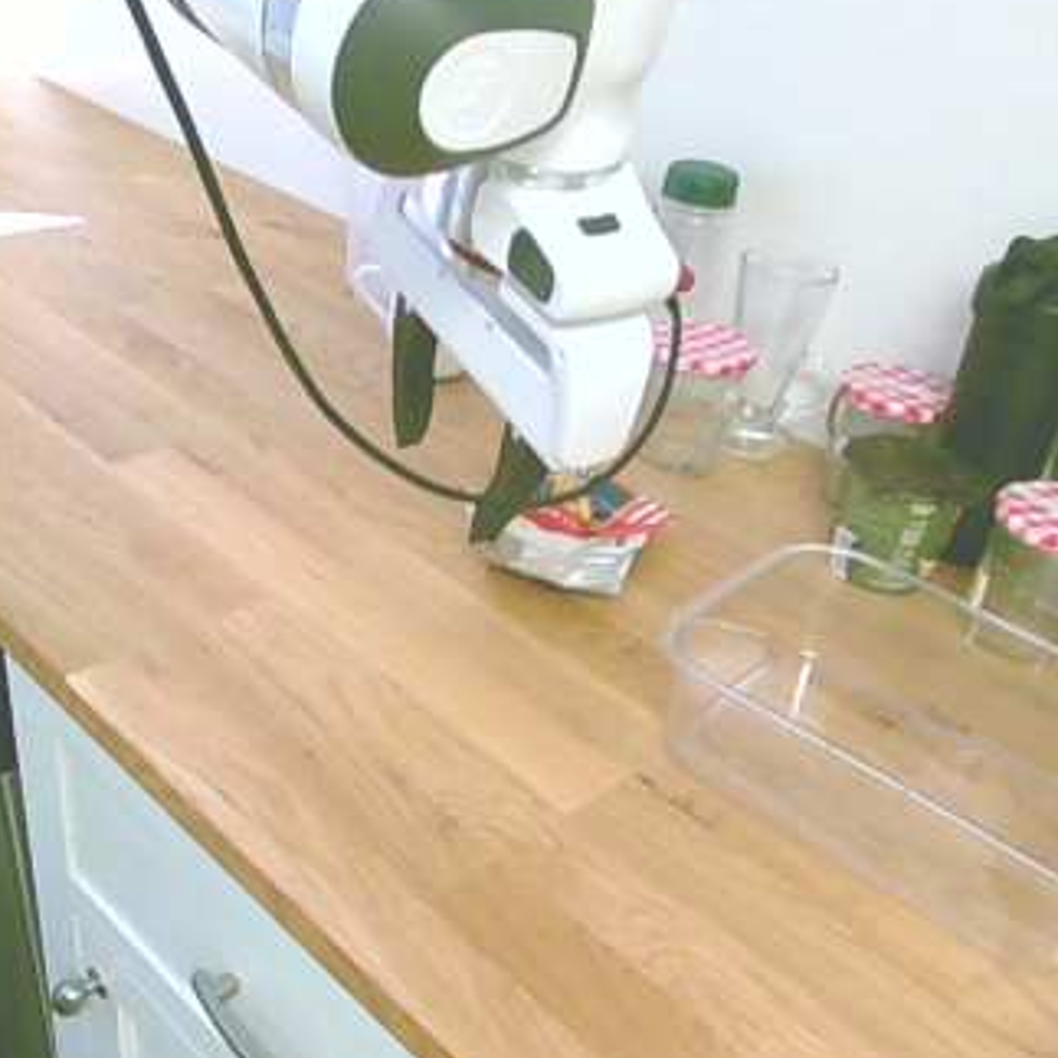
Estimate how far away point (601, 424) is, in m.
0.58
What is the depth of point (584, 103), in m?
0.52
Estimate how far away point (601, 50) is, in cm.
49.6
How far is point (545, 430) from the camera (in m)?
0.59
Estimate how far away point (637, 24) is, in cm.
49.5
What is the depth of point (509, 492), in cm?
66.2
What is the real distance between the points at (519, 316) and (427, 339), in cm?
10.6
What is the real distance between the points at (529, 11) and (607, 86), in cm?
8.0
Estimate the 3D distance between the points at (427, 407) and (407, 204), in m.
0.12
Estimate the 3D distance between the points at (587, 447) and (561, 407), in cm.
2.6
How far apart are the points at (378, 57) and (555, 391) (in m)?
0.18
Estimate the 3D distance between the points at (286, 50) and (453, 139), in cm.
6.8
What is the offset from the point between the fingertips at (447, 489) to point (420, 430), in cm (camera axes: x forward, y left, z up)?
1.3, 1.5, 3.6
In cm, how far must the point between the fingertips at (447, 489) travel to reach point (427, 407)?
4.8
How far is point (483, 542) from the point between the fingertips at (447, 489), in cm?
4.9
